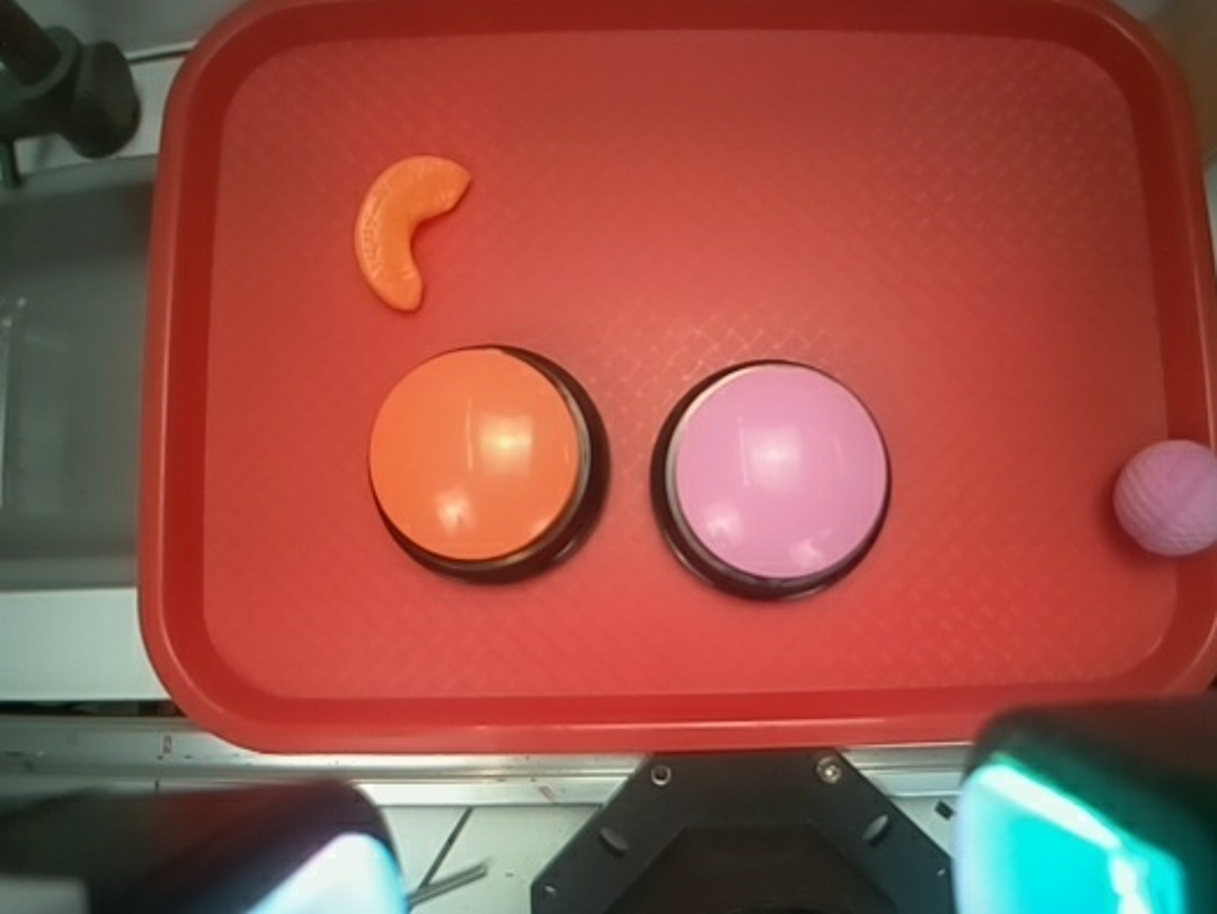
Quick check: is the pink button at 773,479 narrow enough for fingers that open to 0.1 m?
Yes
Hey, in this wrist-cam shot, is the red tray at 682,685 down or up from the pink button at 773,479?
Down
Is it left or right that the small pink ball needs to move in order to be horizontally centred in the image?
Left
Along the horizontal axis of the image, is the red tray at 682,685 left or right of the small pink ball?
Left
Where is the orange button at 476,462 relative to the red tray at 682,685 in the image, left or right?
Left
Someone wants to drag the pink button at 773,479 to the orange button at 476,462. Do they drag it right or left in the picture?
Left
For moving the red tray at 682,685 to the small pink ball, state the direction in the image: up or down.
Up
